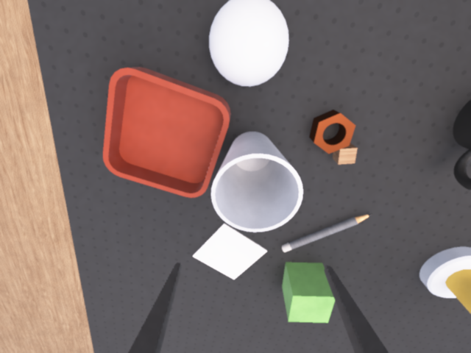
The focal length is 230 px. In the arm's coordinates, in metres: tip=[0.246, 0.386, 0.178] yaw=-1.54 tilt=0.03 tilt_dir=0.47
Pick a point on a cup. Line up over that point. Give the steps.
Cup: at (256, 185)
Going straight down, the gripper lands at: (246, 154)
Offset right in the picture ≈ 0.011 m
Offset up in the picture ≈ -0.025 m
Picture right, in the arm's axes = (cos(yaw), sin(yaw)) = (cos(-1.54), sin(-1.54)) = (0.031, -1.000)
Picture up, in the arm's axes = (-sin(yaw), cos(yaw)) = (1.000, 0.031)
Move = offset right × picture right + offset up × picture up = 0.011 × (0.031, -1.000) + (-0.025) × (1.000, 0.031) = (-0.025, -0.012) m
New position = tip + move = (0.246, 0.386) + (-0.025, -0.012) = (0.221, 0.374) m
Distance to move = √((-0.025)² + (-0.012)²) = 0.028 m
Lined up already (within 0.02 m)? 0.028 ≥ 0.02, so no
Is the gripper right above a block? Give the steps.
Block: at (345, 154)
Going straight down, the gripper lands at: (246, 154)
Offset right in the picture ≈ 0.109 m
Offset up in the picture ≈ 0.007 m
Picture right, in the arm's axes = (cos(yaw), sin(yaw)) = (cos(-1.54), sin(-1.54)) = (0.031, -1.000)
Picture up, in the arm's axes = (-sin(yaw), cos(yaw)) = (1.000, 0.031)
Move = offset right × picture right + offset up × picture up = 0.109 × (0.031, -1.000) + 0.007 × (1.000, 0.031) = (0.010, -0.109) m
New position = tip + move = (0.246, 0.386) + (0.010, -0.109) = (0.256, 0.277) m
Distance to move = √(0.010² + (-0.109)²) = 0.109 m
Lined up (within 0.02 m)? 0.109 ≥ 0.02, so no
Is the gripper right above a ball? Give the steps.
Ball: at (249, 41)
Going straight down, the gripper lands at: (246, 154)
Offset right in the picture ≈ -0.004 m
Offset up in the picture ≈ 0.111 m
Picture right, in the arm's axes = (cos(yaw), sin(yaw)) = (cos(-1.54), sin(-1.54)) = (0.031, -1.000)
Picture up, in the arm's axes = (-sin(yaw), cos(yaw)) = (1.000, 0.031)
Move = offset right × picture right + offset up × picture up = -0.004 × (0.031, -1.000) + 0.111 × (1.000, 0.031) = (0.111, 0.007) m
New position = tip + move = (0.246, 0.386) + (0.111, 0.007) = (0.357, 0.393) m
Distance to move = √(0.111² + 0.007²) = 0.111 m
Lined up (within 0.02 m)? 0.111 ≥ 0.02, so no
